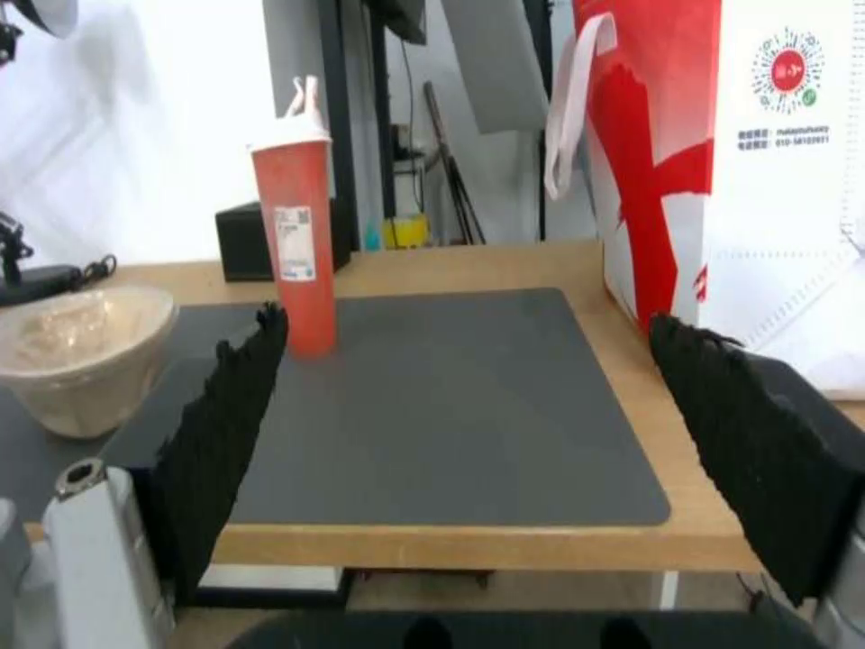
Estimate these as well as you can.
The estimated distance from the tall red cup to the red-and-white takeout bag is 15 inches.
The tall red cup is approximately 3 inches in width.
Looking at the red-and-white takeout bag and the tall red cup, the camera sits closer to the red-and-white takeout bag.
